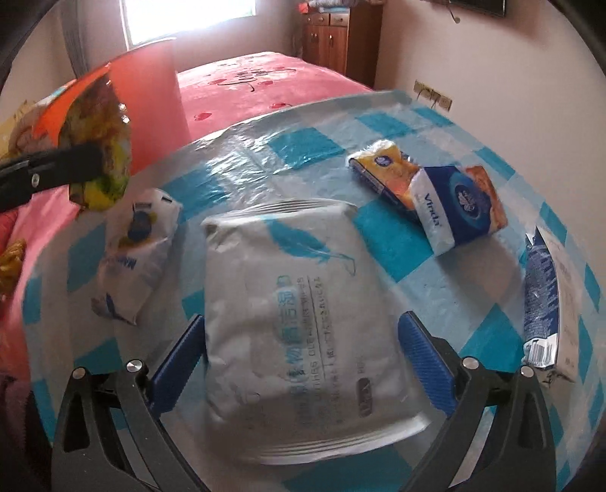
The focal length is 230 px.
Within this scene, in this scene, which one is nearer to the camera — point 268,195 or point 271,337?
point 271,337

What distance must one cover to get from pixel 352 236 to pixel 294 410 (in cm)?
8.3

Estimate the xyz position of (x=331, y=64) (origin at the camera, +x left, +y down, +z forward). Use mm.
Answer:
(-228, -1584, 1513)

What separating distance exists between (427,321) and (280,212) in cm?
10.1

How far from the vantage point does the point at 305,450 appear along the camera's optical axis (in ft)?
0.228

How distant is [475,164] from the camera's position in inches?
7.73

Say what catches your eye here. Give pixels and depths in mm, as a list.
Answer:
- grey wipes pack (303, 303): 94 mm

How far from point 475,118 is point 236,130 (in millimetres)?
1406

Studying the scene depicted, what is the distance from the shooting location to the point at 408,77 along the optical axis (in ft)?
3.942

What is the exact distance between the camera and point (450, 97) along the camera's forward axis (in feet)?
3.233

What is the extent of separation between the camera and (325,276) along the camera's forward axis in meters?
0.101

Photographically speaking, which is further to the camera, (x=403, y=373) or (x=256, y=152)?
(x=256, y=152)

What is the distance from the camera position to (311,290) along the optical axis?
0.318 feet

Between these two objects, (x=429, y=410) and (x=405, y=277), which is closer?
(x=429, y=410)

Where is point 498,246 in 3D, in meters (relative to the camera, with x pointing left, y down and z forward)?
(-0.154, -0.003, 0.138)

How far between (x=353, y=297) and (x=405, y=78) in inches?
72.53

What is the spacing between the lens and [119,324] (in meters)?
0.106

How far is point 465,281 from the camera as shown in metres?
0.124
